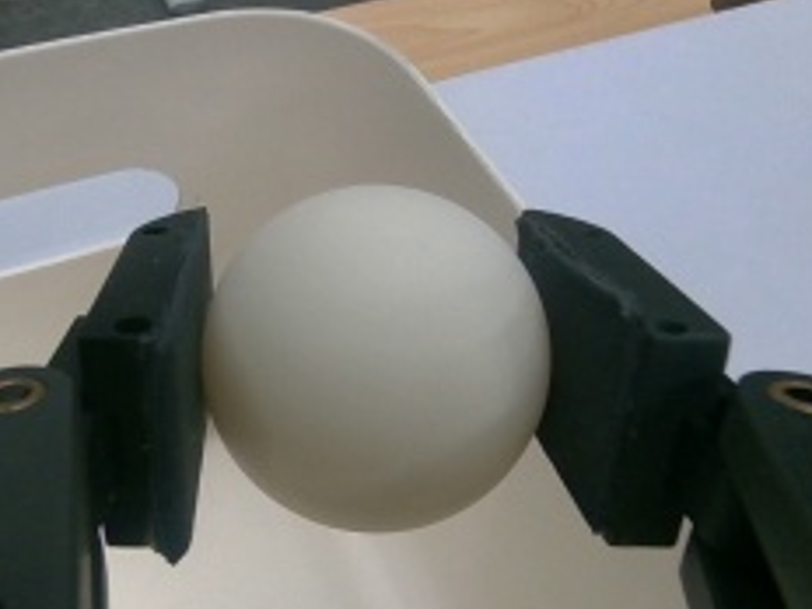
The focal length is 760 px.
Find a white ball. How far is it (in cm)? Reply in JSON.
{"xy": [372, 344], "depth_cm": 9.2}
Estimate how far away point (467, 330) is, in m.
0.094
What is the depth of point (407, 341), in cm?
9.2
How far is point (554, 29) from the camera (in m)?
0.448
